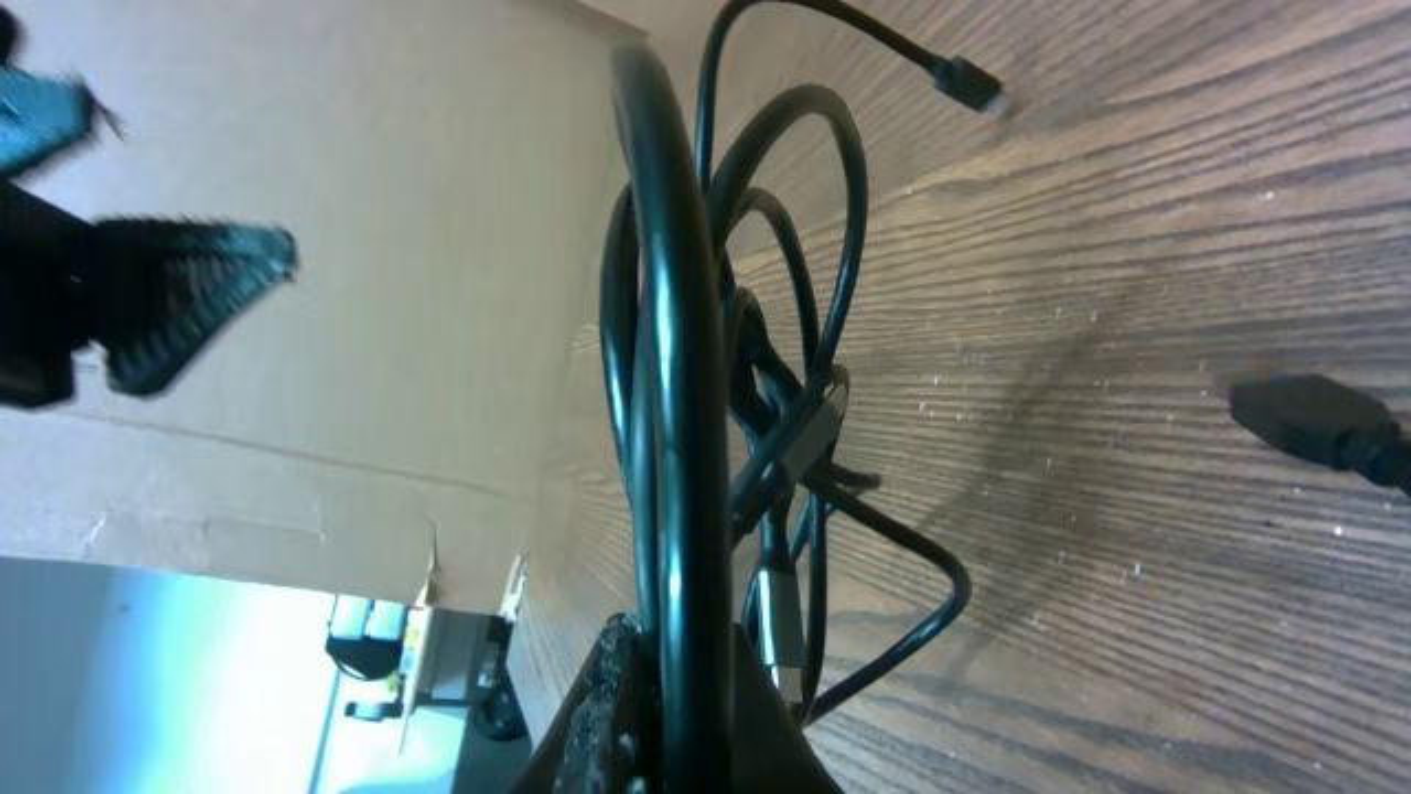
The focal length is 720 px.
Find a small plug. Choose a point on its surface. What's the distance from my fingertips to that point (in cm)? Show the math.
Where the fingertips would meet: pixel (697, 656), depth ≈ 9.5 cm
Small plug: pixel (966, 84), depth ≈ 26.0 cm
Forward = object depth - fingertip depth = 26.0 - 9.5 = 16.5 cm
Right of the fingertips ≈ 9.8 cm
Down from the fingertips ≈ -14.8 cm
Distance = √(forward² + right² + down²) = √(16.5² + 9.8² + (-14.8)²) = 24.2 cm
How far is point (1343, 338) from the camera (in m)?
0.145
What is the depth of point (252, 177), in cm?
78.3
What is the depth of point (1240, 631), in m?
0.151
